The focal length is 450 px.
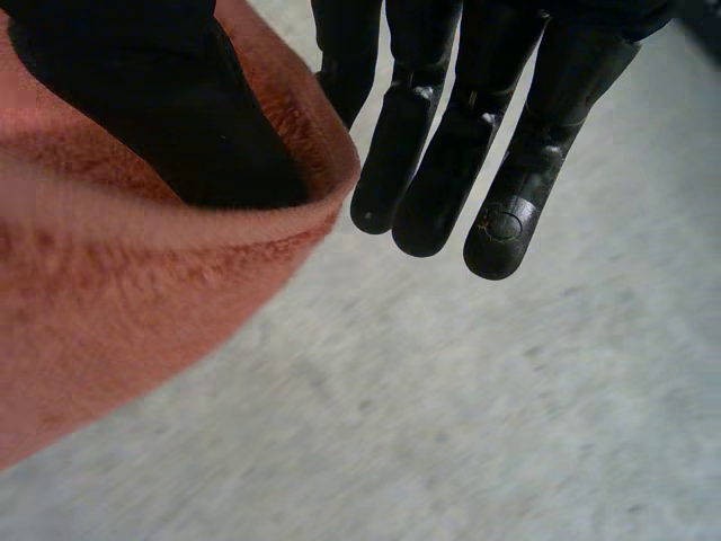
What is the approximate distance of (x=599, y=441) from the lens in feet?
2.037

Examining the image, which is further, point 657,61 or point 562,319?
point 657,61

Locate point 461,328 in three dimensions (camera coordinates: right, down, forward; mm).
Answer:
(144, 85, 611)

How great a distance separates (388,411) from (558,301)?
1.072 ft

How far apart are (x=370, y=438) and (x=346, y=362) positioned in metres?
0.094

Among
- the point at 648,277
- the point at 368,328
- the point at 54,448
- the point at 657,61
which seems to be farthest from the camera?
the point at 657,61

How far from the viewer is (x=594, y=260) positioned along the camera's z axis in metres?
0.727

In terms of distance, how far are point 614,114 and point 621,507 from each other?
689 millimetres

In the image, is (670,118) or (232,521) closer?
(232,521)

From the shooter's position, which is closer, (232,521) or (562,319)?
(232,521)

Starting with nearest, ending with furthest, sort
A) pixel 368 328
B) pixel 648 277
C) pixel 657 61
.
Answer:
pixel 368 328, pixel 648 277, pixel 657 61

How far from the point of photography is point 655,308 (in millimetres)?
733

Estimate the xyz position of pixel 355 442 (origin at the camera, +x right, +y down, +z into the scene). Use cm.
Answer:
(-0.1, 20.6, 52.0)

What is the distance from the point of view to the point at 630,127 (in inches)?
33.61

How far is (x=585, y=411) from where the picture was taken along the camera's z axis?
0.629 metres

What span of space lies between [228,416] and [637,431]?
1.906ft

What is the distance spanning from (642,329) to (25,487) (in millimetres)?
835

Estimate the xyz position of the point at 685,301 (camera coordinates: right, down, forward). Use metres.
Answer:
(0.569, 0.060, 0.760)

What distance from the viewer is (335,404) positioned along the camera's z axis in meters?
0.526

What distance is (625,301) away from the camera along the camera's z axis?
2.358ft

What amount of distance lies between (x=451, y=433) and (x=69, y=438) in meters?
0.425

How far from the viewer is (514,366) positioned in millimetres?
617

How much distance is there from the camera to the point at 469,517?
0.533 meters
